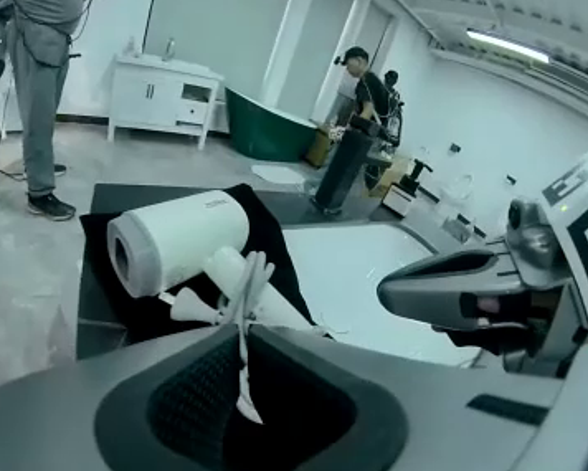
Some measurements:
<question>Would the point at x=12, y=152 be farther from the viewpoint than the dryer seen at x=179, y=240?</question>
<answer>Yep</answer>
<question>Would the point at x=410, y=98 be farther from the viewpoint than the point at x=398, y=2?</question>
<answer>Yep</answer>
<question>Would the point at x=63, y=176 be farther from the viewpoint than the point at x=415, y=61?</question>
<answer>Nope</answer>
<question>Would the point at x=445, y=154 be farther from the viewpoint than the point at x=88, y=159?</question>
<answer>Yep</answer>
<question>Measure how far the point at x=445, y=154 and the point at x=88, y=159 are from each other.</question>
<answer>My estimate is 5.04 m.</answer>
<question>dist the point at x=63, y=176 to the dryer seen at x=179, y=240?</question>
<answer>My estimate is 1.80 m.</answer>
<question>Quick check: how far is the point at x=415, y=61 from the point at x=410, y=98?</question>
<answer>It's about 0.65 m.</answer>
<question>The point at x=398, y=2 is how far from the point at x=12, y=152?</question>
<answer>My estimate is 4.94 m.</answer>
